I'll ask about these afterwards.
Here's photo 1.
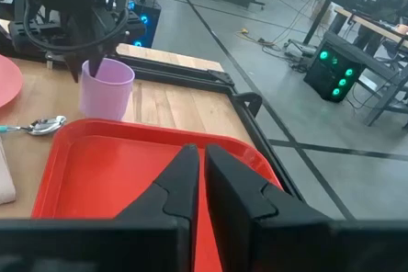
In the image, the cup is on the left.
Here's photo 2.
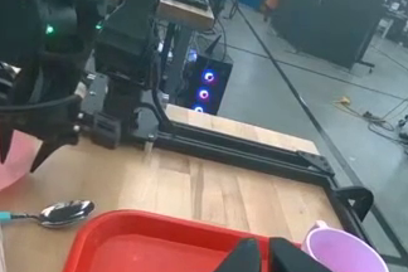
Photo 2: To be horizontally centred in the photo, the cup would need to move left.
